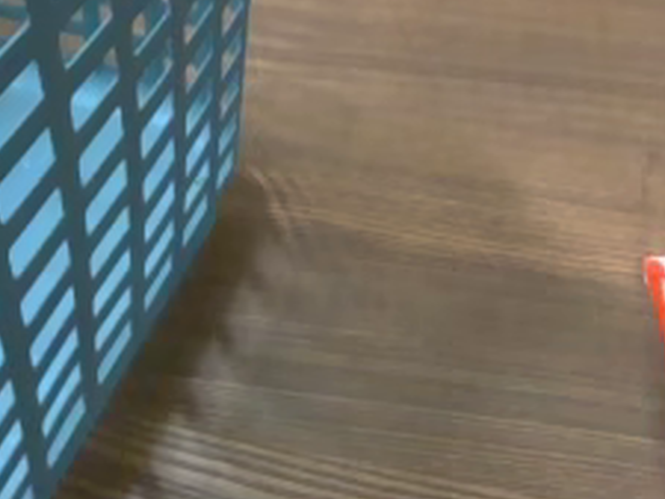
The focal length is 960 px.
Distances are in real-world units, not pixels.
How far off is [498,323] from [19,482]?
22.6 centimetres

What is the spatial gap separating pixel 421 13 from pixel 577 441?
312 millimetres

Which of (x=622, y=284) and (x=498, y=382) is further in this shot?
(x=622, y=284)

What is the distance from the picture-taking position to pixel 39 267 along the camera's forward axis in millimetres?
277

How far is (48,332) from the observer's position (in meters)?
0.301

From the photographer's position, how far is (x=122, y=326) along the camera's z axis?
376mm

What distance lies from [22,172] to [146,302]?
0.506ft

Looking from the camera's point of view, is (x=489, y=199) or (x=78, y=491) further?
(x=489, y=199)

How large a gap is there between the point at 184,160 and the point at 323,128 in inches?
7.24

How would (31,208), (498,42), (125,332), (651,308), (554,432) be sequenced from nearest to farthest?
(31,208) < (125,332) < (554,432) < (651,308) < (498,42)

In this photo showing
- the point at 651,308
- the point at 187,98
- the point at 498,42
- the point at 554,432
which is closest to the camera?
the point at 187,98

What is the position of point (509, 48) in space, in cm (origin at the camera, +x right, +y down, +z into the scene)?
(11.1, -12.6, 59.0)

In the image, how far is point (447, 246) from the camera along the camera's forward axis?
485 mm

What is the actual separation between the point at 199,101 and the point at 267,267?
0.128 meters

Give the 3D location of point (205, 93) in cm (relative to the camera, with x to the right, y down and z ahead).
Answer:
(-4.9, -6.0, 36.5)

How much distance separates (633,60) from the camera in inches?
23.06

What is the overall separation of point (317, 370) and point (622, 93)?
0.266 m

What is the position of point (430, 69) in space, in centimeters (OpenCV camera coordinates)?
(5.9, -11.0, 57.6)

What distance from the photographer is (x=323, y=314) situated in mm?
457

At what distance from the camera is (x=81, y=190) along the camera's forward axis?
0.285 metres

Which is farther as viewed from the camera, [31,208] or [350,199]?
[350,199]

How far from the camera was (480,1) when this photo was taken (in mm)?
623

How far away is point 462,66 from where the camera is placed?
22.78 inches
